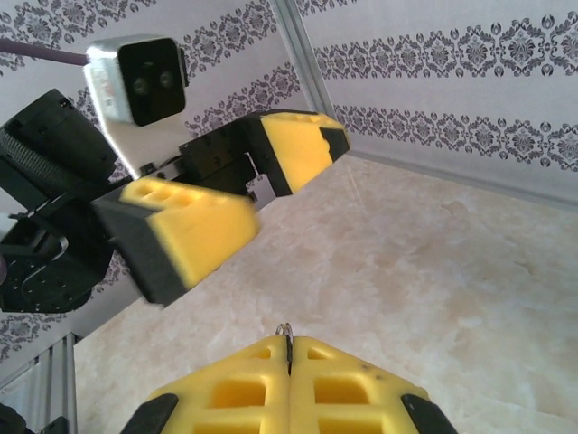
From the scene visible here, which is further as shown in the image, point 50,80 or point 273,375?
point 50,80

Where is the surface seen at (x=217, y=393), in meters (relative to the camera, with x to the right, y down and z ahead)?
(-0.014, 0.034, 0.069)

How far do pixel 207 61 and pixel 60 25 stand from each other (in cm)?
24.6

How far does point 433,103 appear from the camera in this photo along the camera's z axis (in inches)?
23.54

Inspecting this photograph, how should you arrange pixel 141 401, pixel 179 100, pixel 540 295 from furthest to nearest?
pixel 141 401 → pixel 540 295 → pixel 179 100

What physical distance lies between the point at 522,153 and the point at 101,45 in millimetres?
559

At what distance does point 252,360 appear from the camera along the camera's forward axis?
7.7cm

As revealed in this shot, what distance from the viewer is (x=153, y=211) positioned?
5.52 inches

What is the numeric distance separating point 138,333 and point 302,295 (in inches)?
12.47

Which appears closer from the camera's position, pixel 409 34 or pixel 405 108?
pixel 409 34

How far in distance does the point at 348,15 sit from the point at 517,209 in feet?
1.43

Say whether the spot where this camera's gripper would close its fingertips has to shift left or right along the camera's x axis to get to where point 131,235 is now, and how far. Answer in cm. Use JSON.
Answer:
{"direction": "left", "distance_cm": 6.7}

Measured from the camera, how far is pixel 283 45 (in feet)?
2.52

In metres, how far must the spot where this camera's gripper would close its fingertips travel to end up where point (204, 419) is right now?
0.04

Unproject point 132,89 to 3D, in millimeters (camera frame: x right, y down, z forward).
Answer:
(-81, -68, 183)

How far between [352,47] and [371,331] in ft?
1.70

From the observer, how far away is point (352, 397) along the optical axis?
72 mm

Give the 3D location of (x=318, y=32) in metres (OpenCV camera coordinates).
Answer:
(0.060, -0.386, 0.723)

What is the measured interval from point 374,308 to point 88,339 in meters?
0.55

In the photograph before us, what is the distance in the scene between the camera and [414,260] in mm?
514

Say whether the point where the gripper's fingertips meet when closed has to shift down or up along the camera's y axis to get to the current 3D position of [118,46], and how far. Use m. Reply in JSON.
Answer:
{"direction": "up", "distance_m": 0.120}

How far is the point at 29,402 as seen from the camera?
60.0 centimetres

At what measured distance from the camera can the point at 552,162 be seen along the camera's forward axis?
492mm

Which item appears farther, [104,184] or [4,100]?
[4,100]

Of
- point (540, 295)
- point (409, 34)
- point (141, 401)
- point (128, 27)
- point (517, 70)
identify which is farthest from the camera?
point (128, 27)

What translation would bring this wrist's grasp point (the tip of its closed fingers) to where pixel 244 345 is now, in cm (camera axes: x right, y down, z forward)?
(-6.6, 14.7, 42.6)

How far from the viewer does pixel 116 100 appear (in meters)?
0.18
